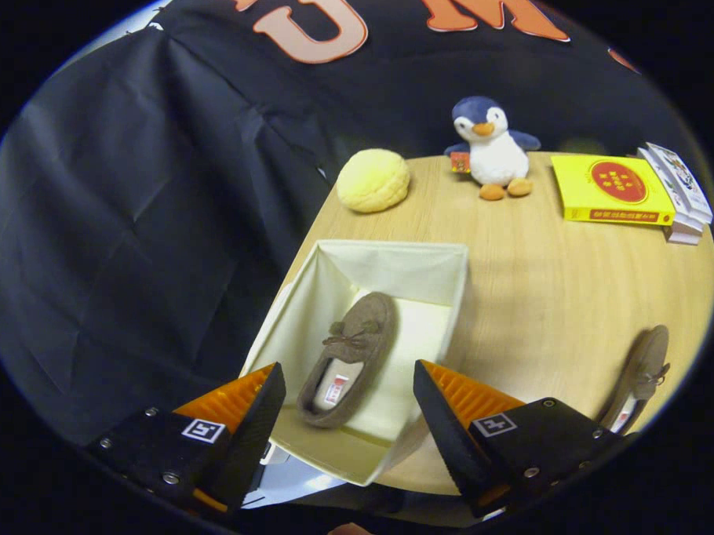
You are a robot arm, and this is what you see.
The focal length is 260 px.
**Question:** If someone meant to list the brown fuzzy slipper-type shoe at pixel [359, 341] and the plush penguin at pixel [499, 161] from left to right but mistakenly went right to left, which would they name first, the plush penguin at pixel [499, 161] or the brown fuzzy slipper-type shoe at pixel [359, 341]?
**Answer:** the plush penguin

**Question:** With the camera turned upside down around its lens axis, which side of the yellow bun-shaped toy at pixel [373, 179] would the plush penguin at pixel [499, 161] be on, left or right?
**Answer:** left

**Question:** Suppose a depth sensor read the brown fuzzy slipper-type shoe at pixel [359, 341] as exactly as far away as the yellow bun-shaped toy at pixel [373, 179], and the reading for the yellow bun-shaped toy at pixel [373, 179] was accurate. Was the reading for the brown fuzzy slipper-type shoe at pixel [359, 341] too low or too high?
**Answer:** too high

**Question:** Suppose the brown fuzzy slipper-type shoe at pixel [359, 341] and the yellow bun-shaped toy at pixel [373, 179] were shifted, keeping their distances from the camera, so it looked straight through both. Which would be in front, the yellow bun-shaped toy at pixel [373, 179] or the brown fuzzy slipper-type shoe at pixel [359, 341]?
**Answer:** the brown fuzzy slipper-type shoe

